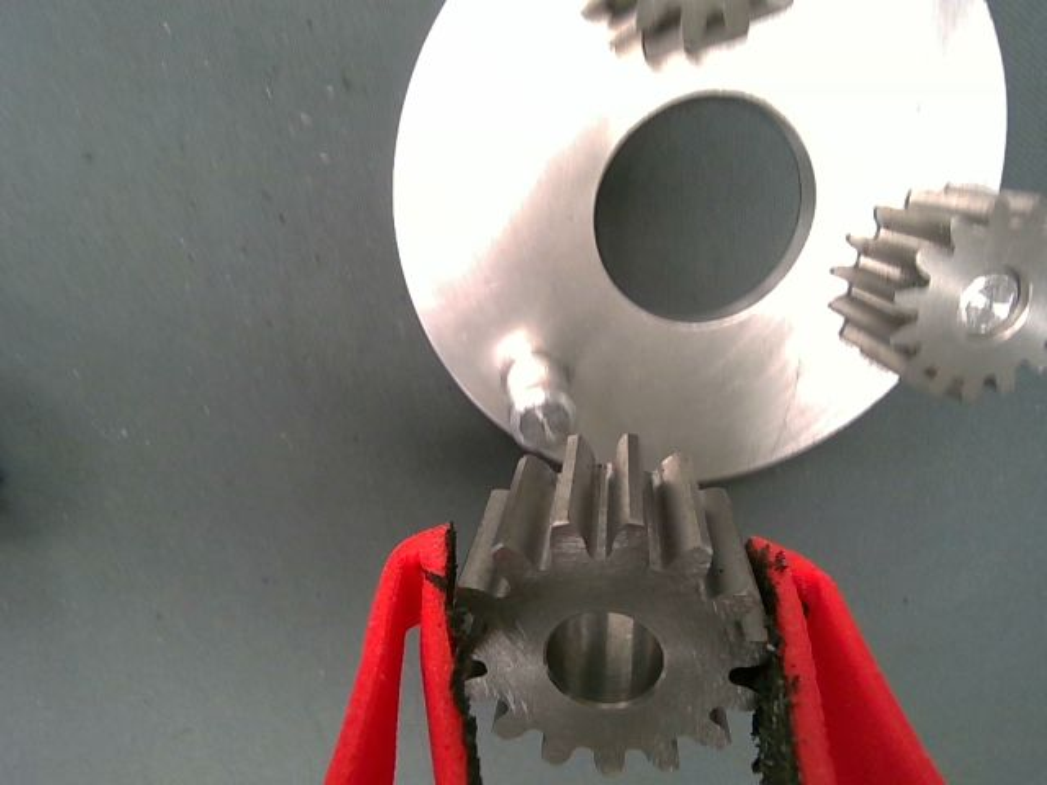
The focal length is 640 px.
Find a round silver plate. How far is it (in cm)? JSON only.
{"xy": [507, 213], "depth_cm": 14.1}
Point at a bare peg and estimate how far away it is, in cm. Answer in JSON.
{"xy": [539, 393], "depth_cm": 14.7}
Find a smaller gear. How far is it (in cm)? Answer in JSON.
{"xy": [602, 651], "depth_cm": 8.9}
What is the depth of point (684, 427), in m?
0.166
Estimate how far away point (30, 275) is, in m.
0.145
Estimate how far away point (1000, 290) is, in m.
0.125
